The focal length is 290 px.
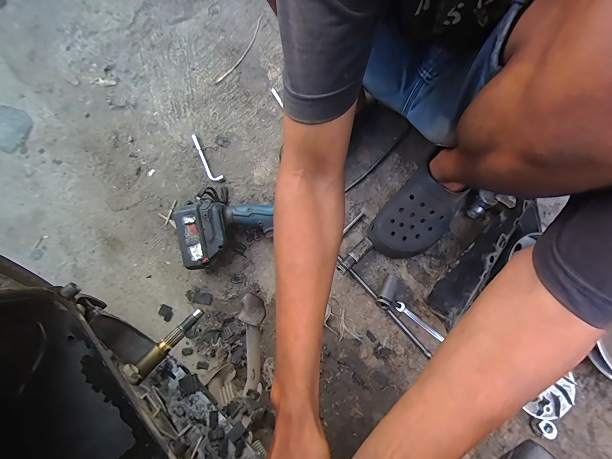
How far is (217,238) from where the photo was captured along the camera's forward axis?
1.650ft

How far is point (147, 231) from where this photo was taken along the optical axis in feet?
1.906

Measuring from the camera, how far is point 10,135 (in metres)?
0.643

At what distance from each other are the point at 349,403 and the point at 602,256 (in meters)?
0.433

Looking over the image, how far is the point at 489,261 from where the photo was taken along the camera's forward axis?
44.1 centimetres

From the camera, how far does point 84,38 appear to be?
26.50 inches

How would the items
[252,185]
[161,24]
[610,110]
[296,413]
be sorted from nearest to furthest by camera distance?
[610,110], [296,413], [252,185], [161,24]

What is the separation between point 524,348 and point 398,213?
312mm

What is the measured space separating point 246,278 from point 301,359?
0.300m

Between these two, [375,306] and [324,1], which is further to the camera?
[375,306]

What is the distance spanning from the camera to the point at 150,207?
59.5cm

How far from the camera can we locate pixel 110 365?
20.5 cm

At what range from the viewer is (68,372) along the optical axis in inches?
7.87

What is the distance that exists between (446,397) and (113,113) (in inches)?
31.28

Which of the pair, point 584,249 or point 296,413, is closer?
point 584,249

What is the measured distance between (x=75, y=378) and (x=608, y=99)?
0.355 m

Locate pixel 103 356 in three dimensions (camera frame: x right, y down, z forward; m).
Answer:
(-0.146, 0.092, 0.207)

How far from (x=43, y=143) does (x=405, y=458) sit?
2.876 feet

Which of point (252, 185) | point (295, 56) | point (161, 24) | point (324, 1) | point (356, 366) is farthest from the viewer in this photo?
point (161, 24)

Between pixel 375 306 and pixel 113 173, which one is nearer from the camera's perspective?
pixel 375 306

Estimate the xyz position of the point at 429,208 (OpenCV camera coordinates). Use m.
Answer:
(0.219, -0.037, 0.509)

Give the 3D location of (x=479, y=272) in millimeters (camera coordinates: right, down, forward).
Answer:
(268, 67, 443)

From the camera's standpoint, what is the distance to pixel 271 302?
54.2 cm
